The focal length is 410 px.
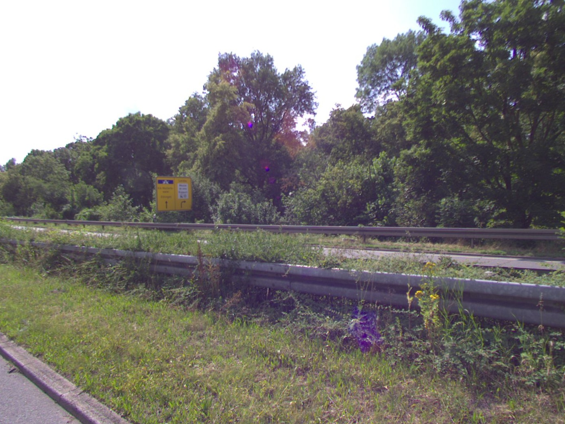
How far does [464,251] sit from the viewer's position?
13.4 m

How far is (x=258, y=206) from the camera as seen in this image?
25030 millimetres

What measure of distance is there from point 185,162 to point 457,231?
4122cm

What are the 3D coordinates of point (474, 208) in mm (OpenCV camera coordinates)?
(7180, -120, 15290)

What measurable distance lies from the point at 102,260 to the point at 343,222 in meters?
15.0

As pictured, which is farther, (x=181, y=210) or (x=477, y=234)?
(x=181, y=210)

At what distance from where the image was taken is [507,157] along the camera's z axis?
1581 cm

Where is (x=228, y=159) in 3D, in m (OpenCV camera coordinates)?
(-4.36, -4.09, 32.69)

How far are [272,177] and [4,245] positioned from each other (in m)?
30.2

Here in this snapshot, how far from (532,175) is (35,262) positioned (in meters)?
15.8

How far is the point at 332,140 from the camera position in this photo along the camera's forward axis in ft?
148

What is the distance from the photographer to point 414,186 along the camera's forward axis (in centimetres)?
1730

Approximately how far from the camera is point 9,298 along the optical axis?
680 centimetres

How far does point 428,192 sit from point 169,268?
14014mm

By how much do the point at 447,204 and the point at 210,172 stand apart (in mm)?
21416

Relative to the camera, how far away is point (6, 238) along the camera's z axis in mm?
11200

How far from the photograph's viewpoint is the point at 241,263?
5.03 metres

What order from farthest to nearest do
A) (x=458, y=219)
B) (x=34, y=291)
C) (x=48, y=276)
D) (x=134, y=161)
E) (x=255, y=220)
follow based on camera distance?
(x=134, y=161)
(x=255, y=220)
(x=458, y=219)
(x=48, y=276)
(x=34, y=291)

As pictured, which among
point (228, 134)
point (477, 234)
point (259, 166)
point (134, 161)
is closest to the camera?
point (477, 234)

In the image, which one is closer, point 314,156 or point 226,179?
point 226,179

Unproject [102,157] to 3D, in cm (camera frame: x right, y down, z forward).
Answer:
(-2791, -826, 6337)

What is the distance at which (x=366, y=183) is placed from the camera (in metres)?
21.1

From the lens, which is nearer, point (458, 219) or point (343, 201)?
point (458, 219)
